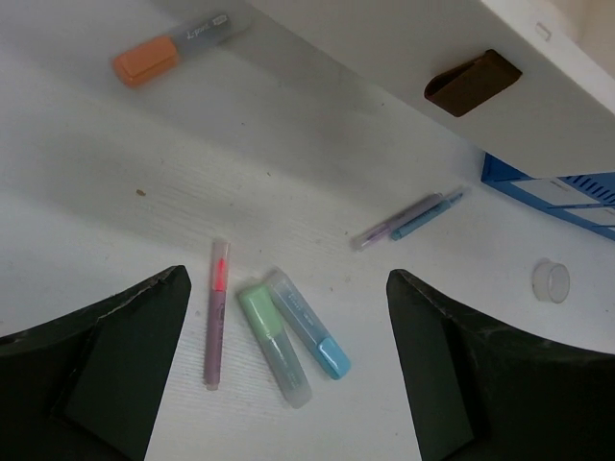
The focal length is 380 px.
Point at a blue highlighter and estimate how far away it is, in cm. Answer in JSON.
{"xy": [309, 327], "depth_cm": 33.6}
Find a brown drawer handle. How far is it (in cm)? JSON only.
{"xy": [473, 82], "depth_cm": 16.1}
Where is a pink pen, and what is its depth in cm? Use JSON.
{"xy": [216, 322], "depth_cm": 30.5}
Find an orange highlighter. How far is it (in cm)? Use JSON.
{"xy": [159, 53], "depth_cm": 27.9}
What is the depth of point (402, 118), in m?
0.395
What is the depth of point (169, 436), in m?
0.296
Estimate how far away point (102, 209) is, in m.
0.276
